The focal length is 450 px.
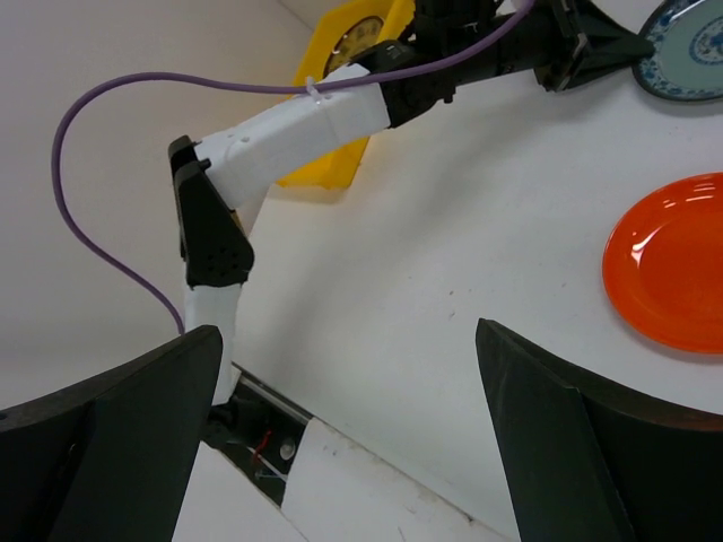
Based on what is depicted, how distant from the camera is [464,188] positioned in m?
0.56

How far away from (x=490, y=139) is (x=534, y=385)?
51.5 centimetres

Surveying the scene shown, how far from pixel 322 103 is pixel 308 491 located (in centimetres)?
46.3

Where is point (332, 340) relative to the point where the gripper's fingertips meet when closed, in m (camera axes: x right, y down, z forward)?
(-0.039, 0.074, 0.485)

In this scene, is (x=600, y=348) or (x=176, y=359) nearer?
(x=176, y=359)

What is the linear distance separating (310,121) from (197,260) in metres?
0.17

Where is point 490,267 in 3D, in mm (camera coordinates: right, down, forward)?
(142, -8, 498)

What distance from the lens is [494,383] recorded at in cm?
13.0

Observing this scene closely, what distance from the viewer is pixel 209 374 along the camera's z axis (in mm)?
138

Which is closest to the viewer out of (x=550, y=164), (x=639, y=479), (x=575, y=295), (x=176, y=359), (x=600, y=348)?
(x=639, y=479)

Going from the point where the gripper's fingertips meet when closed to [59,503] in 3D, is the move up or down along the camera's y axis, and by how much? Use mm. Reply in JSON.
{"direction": "down", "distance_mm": 17}

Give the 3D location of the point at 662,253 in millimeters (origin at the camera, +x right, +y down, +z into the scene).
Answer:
(257, -18, 380)

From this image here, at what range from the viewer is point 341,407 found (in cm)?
57.9

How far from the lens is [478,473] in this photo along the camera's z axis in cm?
42.9

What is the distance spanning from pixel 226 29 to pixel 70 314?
60.9 centimetres

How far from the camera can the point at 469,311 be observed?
49.8cm

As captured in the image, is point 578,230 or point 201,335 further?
point 578,230

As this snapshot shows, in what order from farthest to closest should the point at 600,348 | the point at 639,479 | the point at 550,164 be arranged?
the point at 550,164 > the point at 600,348 > the point at 639,479

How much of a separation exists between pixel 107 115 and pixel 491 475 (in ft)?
2.63

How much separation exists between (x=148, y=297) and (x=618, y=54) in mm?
812

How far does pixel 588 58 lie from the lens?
0.44m

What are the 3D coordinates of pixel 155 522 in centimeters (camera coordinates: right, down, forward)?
(-4.8, 5.7, 10.2)

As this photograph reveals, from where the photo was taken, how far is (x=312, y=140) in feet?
1.36

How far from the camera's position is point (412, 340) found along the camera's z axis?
0.54 m

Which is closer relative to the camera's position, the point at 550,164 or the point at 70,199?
the point at 550,164

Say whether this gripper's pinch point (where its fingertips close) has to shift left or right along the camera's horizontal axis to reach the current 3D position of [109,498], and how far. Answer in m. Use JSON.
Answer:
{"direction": "left", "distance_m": 0.043}

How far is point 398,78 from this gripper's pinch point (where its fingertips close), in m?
0.32
